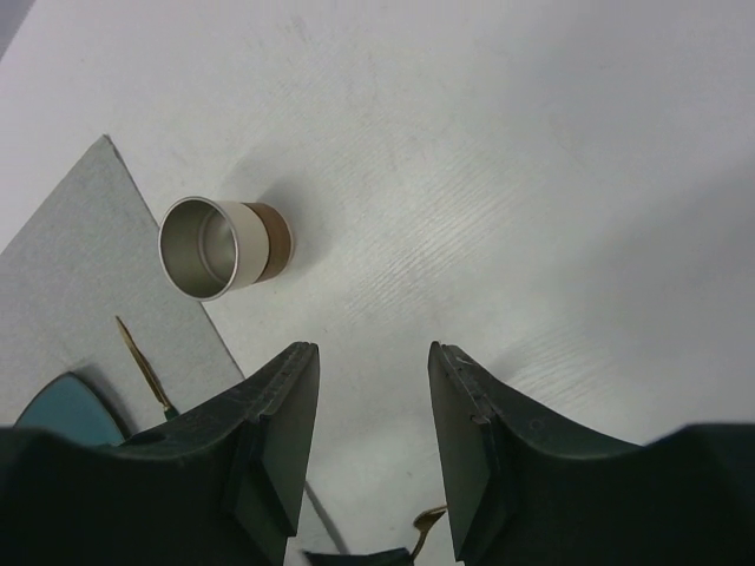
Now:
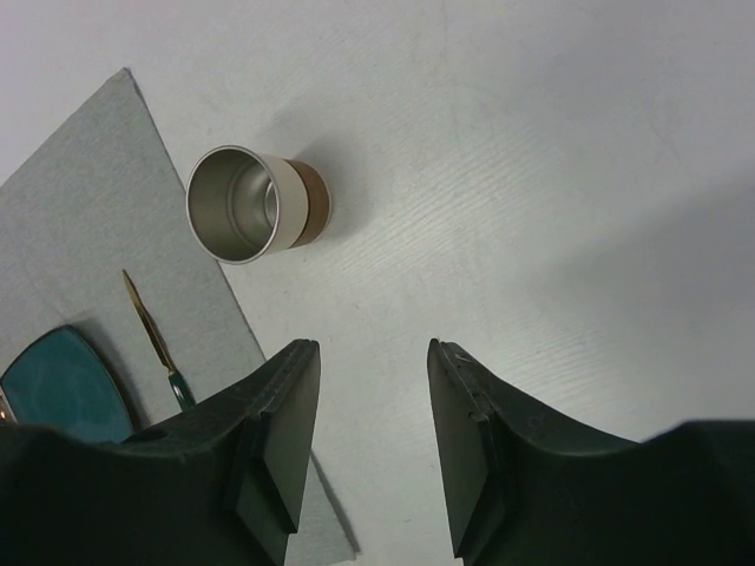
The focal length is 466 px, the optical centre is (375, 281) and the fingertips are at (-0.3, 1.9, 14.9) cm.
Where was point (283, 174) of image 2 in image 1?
[241, 216]
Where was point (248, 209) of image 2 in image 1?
[219, 249]
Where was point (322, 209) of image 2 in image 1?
[284, 244]
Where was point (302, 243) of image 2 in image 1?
[269, 276]
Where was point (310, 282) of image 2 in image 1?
[282, 311]
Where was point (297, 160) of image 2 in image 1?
[259, 203]
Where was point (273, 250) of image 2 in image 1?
[238, 285]
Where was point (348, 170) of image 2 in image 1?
[305, 207]
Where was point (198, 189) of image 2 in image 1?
[170, 237]
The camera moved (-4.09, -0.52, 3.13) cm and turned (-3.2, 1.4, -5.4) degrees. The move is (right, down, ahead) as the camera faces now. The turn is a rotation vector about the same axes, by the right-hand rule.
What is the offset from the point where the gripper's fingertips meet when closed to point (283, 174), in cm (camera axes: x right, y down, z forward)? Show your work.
Same point in image 1: (241, 216)
Lens distortion: small
With the camera's turn undone = (241, 216) rotated by (3.2, -1.4, 5.4) degrees = (235, 176)
Disparity in x = 235 - 283 = -48 px
Pixels from centre = 235 - 375 = -140 px
Depth = (focal length * move right - pixels from centre * move ahead) / disparity = (466 * (-4.09) - (-140) * 3.13) / (-48) = (-1905.94 - (-438.2)) / (-48) = -1467.74 / (-48) = 30.6 cm
Right of the camera = (x - centre x) * depth / focal length = (283 - 375) * 30.6 / 466 = -6.0 cm
Down from the camera = (y - centre y) * depth / focal length = (174 - 281) * 30.6 / 466 = -7.0 cm
From the fingertips = (right, down, depth) - fingertips = (-6.0, -7.0, 30.6) - (-0.3, 1.9, 14.9) = (-5.7, -8.9, 15.7) cm
Between the fingers? no
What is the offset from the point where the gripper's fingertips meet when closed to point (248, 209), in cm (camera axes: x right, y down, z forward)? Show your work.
Same point in image 1: (219, 249)
Lens distortion: small
With the camera's turn undone = (219, 249) rotated by (3.2, -1.4, 5.4) degrees = (210, 207)
Disparity in x = 210 - 248 = -38 px
Pixels from centre = 210 - 375 = -165 px
Depth = (focal length * move right - pixels from centre * move ahead) / disparity = (466 * (-4.09) - (-165) * 3.13) / (-38) = (-1905.94 - (-516.45)) / (-38) = -1389.49 / (-38) = 36.6 cm
Right of the camera = (x - centre x) * depth / focal length = (248 - 375) * 36.6 / 466 = -10.0 cm
Down from the camera = (y - centre y) * depth / focal length = (209 - 281) * 36.6 / 466 = -5.7 cm
From the fingertips = (right, down, depth) - fingertips = (-10.0, -5.7, 36.6) - (-0.3, 1.9, 14.9) = (-9.7, -7.6, 21.7) cm
Between the fingers? no
